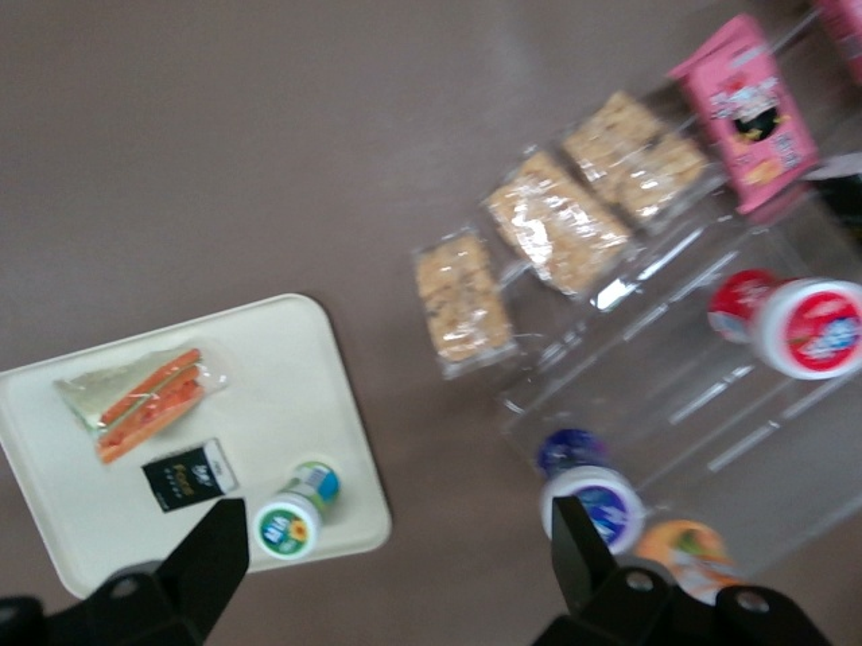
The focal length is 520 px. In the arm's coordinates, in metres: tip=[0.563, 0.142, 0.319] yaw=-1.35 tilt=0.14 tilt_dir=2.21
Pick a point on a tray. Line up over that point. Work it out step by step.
Tray: pixel (290, 384)
Spot straight below the gripper: (468, 328)
Error right in the image ≈ -0.176 m
Error up in the image ≈ -0.066 m
Image right, in the arm's axes = (cos(yaw), sin(yaw)) = (cos(-1.35), sin(-1.35)) = (0.219, -0.976)
Image up, in the arm's axes = (-sin(yaw), cos(yaw)) = (0.976, 0.219)
Move = error right × image right + error up × image up = -0.176 × (0.219, -0.976) + (-0.066) × (0.976, 0.219) = (-0.103, 0.157) m
Target = tip + move = (0.563, 0.142) + (-0.103, 0.157) = (0.460, 0.299) m
Length of the move = √((-0.103)² + 0.157²) = 0.188 m
Lined up to begin with (within 0.02 m)? 0.188 ≥ 0.02, so no
